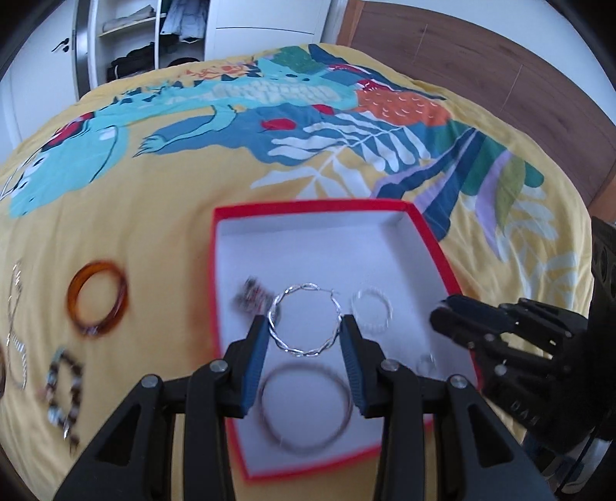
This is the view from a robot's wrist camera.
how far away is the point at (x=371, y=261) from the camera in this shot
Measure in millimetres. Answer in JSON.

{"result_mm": 230}

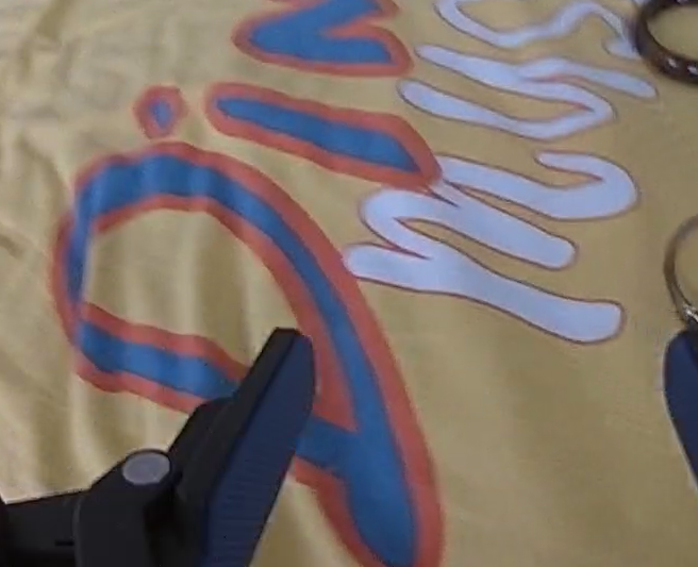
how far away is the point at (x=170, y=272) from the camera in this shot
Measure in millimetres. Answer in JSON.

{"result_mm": 291}

